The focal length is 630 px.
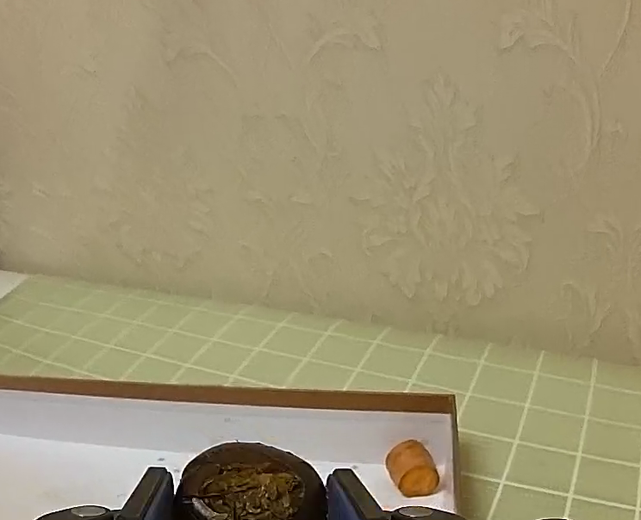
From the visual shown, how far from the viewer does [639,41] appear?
1.141ft

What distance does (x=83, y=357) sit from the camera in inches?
17.51

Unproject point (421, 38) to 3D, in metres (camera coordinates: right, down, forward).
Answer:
(0.069, -0.147, 0.407)

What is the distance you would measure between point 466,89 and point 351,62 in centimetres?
8.2

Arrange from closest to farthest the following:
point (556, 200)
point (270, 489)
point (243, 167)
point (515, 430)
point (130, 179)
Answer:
point (270, 489) < point (515, 430) < point (556, 200) < point (243, 167) < point (130, 179)

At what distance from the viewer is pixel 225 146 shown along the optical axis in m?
0.500

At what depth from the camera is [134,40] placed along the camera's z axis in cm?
49.8

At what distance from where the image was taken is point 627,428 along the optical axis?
0.335m

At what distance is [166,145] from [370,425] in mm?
313

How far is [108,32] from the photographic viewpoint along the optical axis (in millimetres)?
506

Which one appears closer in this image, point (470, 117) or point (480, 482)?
point (480, 482)

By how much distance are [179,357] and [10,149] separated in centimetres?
33.1

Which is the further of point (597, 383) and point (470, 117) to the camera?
point (470, 117)

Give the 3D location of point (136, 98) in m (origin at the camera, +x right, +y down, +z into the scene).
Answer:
(-0.151, -0.138, 0.517)

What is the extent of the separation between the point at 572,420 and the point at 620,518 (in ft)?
0.267

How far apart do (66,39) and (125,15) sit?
73 millimetres

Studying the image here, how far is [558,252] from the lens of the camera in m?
0.417

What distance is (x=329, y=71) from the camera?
17.41 inches

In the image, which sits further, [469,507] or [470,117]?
[470,117]

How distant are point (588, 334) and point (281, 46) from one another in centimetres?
29.7

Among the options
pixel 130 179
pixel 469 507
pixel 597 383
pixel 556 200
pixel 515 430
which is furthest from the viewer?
pixel 130 179

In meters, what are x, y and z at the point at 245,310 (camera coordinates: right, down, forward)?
(-0.057, 0.038, 0.491)

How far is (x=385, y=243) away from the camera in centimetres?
47.2
